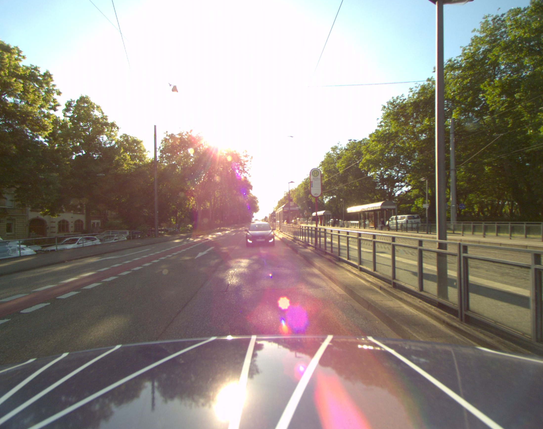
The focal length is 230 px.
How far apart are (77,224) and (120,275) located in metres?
45.7

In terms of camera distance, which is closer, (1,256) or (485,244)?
(1,256)

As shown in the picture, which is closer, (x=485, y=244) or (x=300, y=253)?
(x=300, y=253)

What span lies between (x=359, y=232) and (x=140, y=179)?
30.8m

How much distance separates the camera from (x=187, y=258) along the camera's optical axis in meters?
10.4

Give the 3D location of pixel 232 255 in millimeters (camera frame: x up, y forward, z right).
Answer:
(-2070, 11088, -1989)

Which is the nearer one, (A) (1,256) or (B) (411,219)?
(A) (1,256)

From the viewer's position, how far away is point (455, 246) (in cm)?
1356

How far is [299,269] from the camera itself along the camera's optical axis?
25.3ft

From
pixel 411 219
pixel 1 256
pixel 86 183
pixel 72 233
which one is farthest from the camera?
pixel 72 233

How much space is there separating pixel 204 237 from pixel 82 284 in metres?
18.6

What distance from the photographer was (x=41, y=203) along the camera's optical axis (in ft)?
53.6

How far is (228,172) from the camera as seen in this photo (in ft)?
132

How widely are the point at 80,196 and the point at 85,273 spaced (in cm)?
2127

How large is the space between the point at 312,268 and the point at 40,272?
10184 millimetres

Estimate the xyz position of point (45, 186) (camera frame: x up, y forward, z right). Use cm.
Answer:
(253, 1916, -2072)

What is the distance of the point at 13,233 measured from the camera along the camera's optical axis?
2868 cm

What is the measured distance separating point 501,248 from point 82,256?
20513 mm

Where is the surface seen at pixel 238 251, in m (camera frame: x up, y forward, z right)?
(-2.11, 12.67, -1.93)

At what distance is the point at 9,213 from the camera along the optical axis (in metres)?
27.1

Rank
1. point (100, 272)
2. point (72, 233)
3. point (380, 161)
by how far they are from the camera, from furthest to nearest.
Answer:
1. point (72, 233)
2. point (380, 161)
3. point (100, 272)

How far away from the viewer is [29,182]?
15.8 m

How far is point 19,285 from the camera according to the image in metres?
6.20
